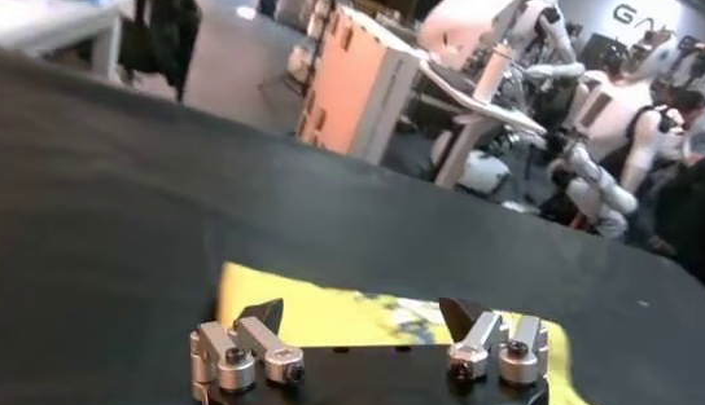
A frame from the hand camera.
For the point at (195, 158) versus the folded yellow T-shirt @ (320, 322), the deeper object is the point at (195, 158).
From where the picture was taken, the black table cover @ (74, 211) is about 34.2 centimeters away.
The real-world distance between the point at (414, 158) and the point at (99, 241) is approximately 303.9 centimeters.
